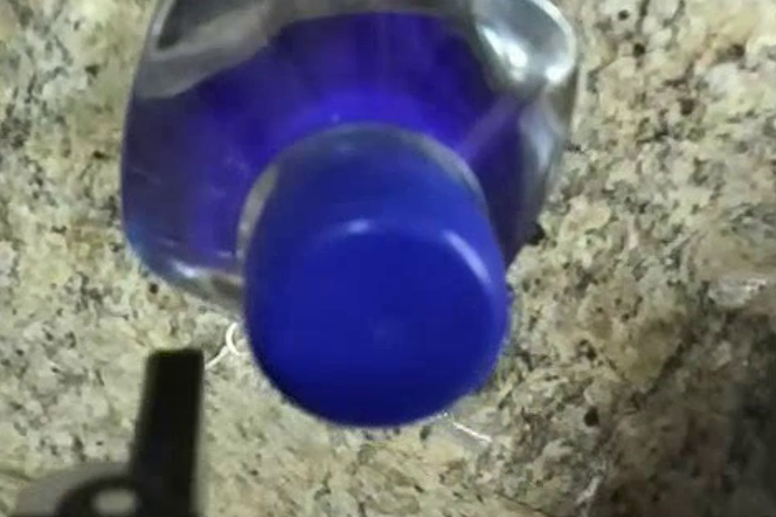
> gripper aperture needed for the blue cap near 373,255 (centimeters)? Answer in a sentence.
The blue cap near 373,255 has a width of 2.8 centimeters.
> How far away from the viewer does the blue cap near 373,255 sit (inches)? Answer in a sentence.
The z-distance from the camera to the blue cap near 373,255 is 5.1 inches.
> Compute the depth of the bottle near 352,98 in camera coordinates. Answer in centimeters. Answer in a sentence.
From the viewpoint of this photo, the bottle near 352,98 is 15.4 centimeters away.
